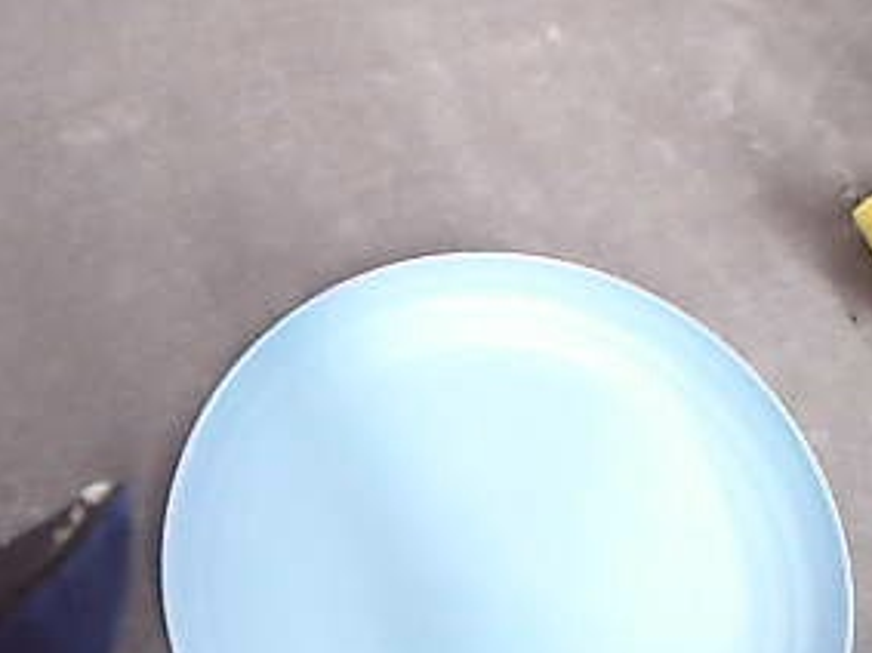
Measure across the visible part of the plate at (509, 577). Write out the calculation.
Actual span ≈ 20.4 cm
Edge pixels: (161, 591), (851, 591)
Apparent span = 851 − 161 = 690 px
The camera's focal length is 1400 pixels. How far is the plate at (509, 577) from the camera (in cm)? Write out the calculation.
Distance = focal length × actual span ÷ apparent span = 1400 × 20.4 ÷ 690 = 41.4 cm
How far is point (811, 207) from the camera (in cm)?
53.7
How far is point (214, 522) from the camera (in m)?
0.407
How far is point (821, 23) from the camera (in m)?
0.598
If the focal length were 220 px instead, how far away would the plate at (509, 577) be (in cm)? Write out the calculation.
Distance = focal length × actual span ÷ apparent span = 220 × 20.4 ÷ 690 = 6.5 cm
